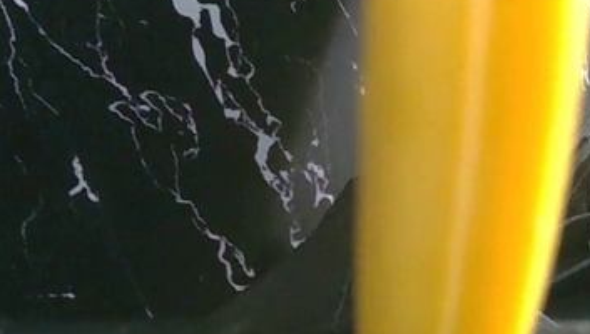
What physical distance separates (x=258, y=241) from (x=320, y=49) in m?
0.095

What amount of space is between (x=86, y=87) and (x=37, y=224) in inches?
1.86

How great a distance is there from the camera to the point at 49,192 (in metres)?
0.241

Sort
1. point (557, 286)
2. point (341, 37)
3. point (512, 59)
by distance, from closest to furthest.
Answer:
1. point (512, 59)
2. point (557, 286)
3. point (341, 37)

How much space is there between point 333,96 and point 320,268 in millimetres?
245

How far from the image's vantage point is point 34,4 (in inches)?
9.47

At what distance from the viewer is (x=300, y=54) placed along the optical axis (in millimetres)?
326

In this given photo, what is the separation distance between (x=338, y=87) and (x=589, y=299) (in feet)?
0.523

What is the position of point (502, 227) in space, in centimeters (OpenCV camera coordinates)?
(1.4, 0.4, 4.9)

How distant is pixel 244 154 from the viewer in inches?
11.80

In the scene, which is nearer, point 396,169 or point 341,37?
point 396,169

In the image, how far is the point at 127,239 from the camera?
261 millimetres

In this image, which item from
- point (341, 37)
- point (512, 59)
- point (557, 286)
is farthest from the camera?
point (341, 37)

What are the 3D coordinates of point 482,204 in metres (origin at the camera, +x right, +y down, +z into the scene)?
(0.013, 0.003, 0.048)

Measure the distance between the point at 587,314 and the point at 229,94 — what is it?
0.159 meters

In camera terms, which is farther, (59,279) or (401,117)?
(59,279)

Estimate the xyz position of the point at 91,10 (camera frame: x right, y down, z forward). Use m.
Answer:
(-0.068, -0.053, 0.254)

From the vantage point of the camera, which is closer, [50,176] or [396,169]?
[396,169]

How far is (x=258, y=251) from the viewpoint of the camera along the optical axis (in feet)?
0.990

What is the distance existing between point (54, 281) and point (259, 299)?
0.166 meters

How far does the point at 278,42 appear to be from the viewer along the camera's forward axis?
0.317 metres

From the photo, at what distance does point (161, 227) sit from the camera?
0.886ft

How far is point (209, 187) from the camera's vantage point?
0.938ft
